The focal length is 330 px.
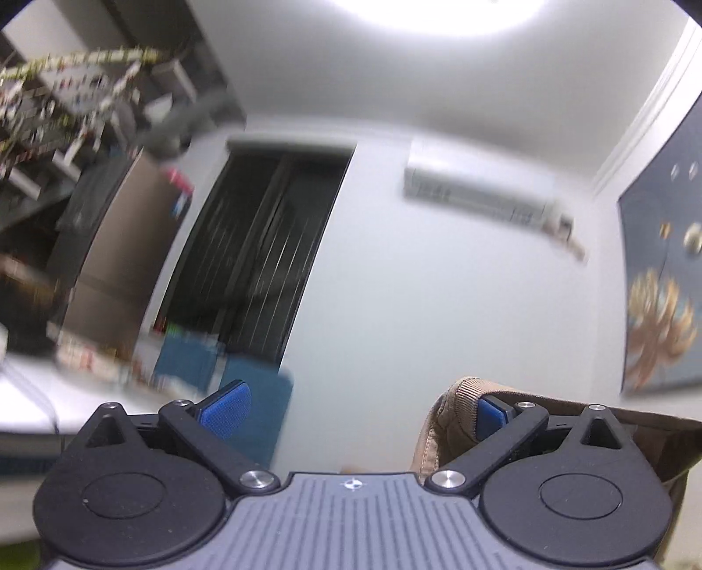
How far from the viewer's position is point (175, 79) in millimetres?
1527

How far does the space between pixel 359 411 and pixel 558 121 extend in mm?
1818

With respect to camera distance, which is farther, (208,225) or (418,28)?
(208,225)

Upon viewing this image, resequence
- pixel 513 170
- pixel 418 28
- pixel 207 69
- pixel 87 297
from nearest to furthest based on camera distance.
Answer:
1. pixel 418 28
2. pixel 87 297
3. pixel 513 170
4. pixel 207 69

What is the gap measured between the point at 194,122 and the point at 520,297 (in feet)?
7.685

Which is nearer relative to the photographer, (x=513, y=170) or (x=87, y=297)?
(x=87, y=297)

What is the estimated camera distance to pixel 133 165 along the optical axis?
1.326 m

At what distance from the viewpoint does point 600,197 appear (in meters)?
1.489

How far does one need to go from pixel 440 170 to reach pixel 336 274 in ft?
2.485

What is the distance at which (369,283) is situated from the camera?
5.265 ft

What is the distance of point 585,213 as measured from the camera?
61.62 inches

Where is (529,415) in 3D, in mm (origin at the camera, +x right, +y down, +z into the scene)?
(52, 33, 84)

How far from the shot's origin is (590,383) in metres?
1.317

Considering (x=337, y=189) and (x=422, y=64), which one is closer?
(x=422, y=64)

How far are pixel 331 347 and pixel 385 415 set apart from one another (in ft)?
1.333

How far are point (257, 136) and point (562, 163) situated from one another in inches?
79.33

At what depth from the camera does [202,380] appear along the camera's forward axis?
1.477 meters

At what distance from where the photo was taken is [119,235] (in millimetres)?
1380

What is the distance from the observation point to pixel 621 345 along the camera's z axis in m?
1.118

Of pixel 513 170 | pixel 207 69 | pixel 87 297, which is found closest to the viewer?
pixel 87 297

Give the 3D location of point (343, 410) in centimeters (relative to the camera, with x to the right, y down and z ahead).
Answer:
(-4.7, 48.1, 144.4)

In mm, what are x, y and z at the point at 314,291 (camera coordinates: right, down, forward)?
(-199, -70, 1632)

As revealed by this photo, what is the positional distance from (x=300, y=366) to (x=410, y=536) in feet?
5.020
